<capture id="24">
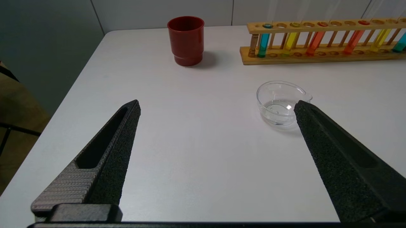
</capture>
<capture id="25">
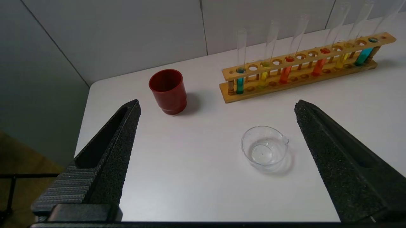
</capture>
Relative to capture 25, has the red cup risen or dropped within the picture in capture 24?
risen
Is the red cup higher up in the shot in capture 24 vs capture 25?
yes
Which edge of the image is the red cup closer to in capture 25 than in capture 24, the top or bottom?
bottom
